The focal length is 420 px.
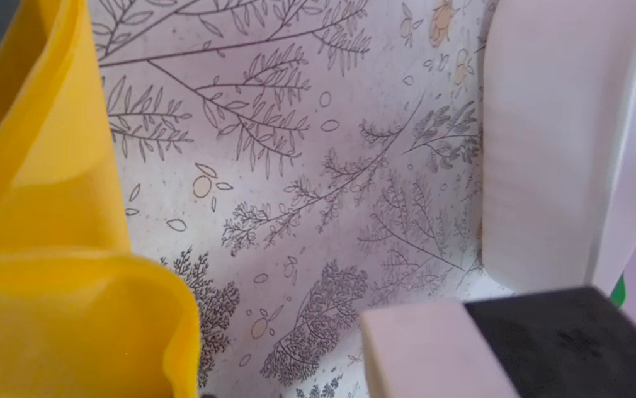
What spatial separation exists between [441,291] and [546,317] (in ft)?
0.789

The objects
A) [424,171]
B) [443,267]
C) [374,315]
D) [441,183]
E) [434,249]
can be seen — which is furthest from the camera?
[443,267]

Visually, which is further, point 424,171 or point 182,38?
point 424,171

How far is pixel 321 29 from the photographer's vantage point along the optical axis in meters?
0.157

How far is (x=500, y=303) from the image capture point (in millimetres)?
99

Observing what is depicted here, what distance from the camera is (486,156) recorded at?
0.298 metres

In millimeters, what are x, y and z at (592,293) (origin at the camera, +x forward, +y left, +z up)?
(100, -50, -16)

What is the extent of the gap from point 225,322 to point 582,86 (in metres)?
0.191

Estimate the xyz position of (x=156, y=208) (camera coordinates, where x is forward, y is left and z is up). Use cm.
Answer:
(12.1, 4.9, -0.3)

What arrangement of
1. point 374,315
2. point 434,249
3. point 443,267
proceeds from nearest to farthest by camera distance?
point 374,315 < point 434,249 < point 443,267

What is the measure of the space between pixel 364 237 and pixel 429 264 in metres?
0.088

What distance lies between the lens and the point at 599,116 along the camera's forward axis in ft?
0.767

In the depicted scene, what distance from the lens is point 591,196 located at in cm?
26.1

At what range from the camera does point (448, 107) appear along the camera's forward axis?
0.833 feet

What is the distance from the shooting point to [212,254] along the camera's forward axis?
0.146 meters

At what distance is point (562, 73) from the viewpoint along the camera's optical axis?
0.776ft

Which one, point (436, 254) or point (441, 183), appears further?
point (436, 254)

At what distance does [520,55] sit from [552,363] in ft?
0.639

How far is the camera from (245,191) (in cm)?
15.0

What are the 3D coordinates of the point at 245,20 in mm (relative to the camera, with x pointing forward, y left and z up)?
(128, 23, 52)

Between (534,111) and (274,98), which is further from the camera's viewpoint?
(534,111)

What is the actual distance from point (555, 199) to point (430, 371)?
0.726 feet

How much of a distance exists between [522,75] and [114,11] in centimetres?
21.6
